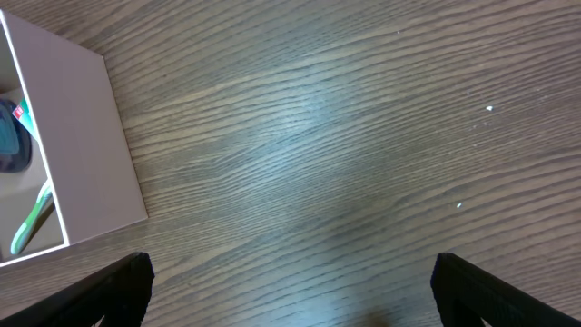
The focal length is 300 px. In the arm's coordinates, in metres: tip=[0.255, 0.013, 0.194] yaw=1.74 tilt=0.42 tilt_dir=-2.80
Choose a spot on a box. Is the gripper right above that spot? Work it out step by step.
Box: at (53, 73)
Going straight down, the gripper lands at: (304, 193)
Error right in the image ≈ -0.211 m
Error up in the image ≈ 0.108 m
Image right, in the arm's axes = (cos(yaw), sin(yaw)) = (cos(1.74), sin(1.74)) = (-0.168, 0.986)
Image up, in the arm's axes = (-sin(yaw), cos(yaw)) = (-0.986, -0.168)
Move = error right × image right + error up × image up = -0.211 × (-0.168, 0.986) + 0.108 × (-0.986, -0.168) = (-0.071, -0.226) m
Goal = tip + move = (0.255, 0.013) + (-0.071, -0.226) = (0.184, -0.213) m
Distance to move = √((-0.071)² + (-0.226)²) = 0.237 m
Lined up (within 0.02 m)? 0.237 ≥ 0.02, so no
